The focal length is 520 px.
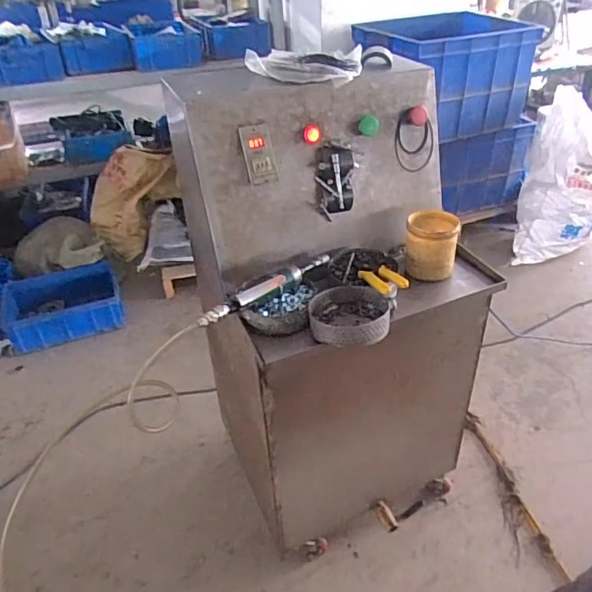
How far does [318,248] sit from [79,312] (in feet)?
4.375

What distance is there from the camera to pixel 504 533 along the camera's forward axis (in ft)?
4.367

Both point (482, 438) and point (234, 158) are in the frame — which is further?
point (482, 438)

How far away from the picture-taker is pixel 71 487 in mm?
1518

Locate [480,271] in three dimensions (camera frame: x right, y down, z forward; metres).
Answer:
(0.376, -0.049, 1.030)

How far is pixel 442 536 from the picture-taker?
1333mm

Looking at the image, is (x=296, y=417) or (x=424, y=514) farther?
(x=424, y=514)

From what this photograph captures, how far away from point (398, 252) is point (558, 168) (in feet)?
4.528

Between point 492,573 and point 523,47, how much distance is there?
1935 mm

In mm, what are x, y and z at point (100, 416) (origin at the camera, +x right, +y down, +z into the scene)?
(-624, 386, 1731)

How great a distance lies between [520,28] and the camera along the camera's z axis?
2.068m

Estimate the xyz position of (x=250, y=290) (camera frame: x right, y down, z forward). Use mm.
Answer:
(-73, -9, 875)

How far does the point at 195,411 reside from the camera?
1747 mm

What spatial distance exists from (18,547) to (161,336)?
2.831 feet

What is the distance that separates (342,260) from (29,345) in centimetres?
148.0

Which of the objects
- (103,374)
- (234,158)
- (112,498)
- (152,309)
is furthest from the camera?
(152,309)

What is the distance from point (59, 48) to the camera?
241.4 centimetres

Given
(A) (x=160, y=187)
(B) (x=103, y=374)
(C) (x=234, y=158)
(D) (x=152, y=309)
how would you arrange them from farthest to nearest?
(A) (x=160, y=187)
(D) (x=152, y=309)
(B) (x=103, y=374)
(C) (x=234, y=158)

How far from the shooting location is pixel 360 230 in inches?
41.90

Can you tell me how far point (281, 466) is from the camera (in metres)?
1.046

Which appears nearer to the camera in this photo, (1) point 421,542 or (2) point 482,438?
(1) point 421,542

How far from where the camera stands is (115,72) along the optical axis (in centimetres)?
257.9

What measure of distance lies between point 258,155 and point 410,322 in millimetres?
408
